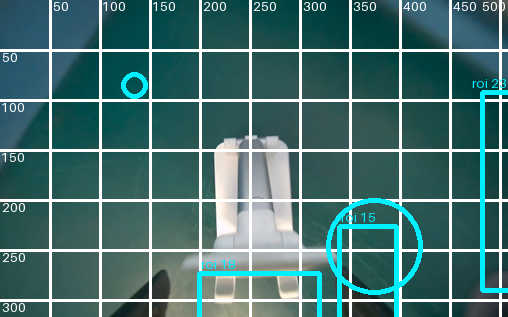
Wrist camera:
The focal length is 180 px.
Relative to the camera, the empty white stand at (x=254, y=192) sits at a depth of 0.109m.
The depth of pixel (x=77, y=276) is 0.160m.
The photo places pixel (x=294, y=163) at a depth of 0.169m.
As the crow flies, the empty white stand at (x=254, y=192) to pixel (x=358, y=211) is 0.116m.
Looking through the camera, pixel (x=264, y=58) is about 0.175m away.
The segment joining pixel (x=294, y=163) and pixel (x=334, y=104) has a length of 0.067m.
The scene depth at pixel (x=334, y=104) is 0.173m.
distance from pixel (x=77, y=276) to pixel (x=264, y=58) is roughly 0.258m
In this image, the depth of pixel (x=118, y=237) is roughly 0.163m.
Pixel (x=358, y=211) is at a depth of 0.167m.
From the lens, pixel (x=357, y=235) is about 0.165m away.
